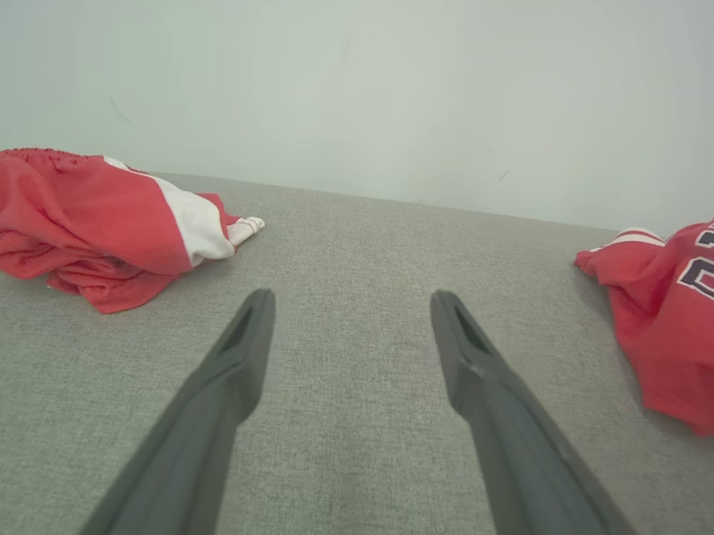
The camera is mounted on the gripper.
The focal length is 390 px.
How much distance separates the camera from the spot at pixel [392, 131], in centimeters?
57.2 centimeters
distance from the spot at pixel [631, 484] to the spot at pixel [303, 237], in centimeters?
25.9 centimeters
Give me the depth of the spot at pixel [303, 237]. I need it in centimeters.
31.9 centimeters
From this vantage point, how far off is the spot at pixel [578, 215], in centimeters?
64.4 centimeters
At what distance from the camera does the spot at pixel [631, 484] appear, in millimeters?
180 millimeters
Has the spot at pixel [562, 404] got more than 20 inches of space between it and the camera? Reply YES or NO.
NO
